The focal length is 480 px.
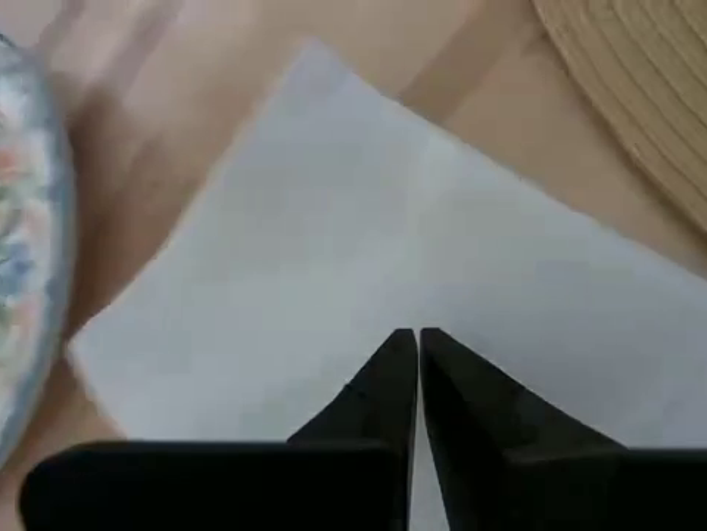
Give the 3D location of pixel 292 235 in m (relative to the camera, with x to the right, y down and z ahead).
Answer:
(-0.018, -0.009, 0.143)

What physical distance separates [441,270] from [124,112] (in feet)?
0.43

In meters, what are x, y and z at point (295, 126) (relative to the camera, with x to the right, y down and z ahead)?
(-0.018, -0.042, 0.146)

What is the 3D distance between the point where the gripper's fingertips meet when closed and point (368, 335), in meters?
0.02

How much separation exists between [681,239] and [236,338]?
0.389 feet

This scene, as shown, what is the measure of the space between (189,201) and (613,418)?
135 mm

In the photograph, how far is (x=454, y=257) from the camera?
12.1cm

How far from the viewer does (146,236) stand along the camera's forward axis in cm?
16.2

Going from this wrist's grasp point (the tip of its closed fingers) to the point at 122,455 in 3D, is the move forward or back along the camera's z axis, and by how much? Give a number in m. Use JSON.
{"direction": "back", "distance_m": 0.074}

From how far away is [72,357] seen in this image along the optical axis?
16.8cm

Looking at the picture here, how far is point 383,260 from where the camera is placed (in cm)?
13.0

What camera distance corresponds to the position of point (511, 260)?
4.53 inches

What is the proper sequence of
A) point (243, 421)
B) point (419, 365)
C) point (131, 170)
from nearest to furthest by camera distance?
1. point (419, 365)
2. point (243, 421)
3. point (131, 170)

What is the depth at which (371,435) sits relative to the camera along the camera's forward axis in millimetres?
60

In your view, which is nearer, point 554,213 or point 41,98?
point 554,213

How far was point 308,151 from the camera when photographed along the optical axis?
14.3 centimetres

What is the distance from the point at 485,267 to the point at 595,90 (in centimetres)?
4.8

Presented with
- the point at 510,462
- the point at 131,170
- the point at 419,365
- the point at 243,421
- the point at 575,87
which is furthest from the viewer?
the point at 131,170

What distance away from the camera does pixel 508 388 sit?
2.99 inches

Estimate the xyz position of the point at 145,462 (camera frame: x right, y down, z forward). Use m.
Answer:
(-0.015, 0.014, 0.035)

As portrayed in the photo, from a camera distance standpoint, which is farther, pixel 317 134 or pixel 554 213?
pixel 317 134

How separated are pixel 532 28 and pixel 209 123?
10.1 centimetres

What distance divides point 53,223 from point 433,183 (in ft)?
0.47

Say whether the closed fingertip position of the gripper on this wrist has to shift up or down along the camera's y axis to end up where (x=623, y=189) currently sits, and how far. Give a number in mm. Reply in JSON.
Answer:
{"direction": "up", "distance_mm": 38}

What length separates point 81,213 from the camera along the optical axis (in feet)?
0.57

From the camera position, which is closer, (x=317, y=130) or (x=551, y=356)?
(x=551, y=356)

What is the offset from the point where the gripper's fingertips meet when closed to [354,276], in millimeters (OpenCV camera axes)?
(-12, -17, 25)
